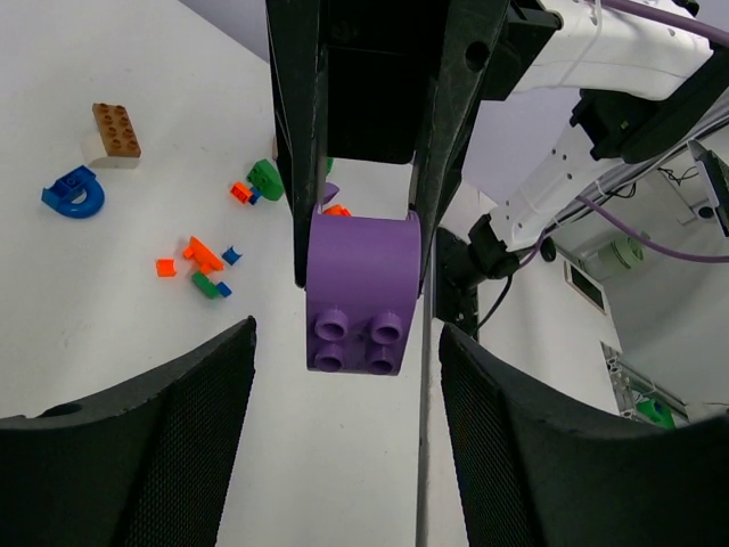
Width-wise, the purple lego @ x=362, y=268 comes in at 3.1 cm.
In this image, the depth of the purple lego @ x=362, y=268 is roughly 12.2 cm.
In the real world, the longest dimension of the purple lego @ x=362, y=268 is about 4.9 cm.
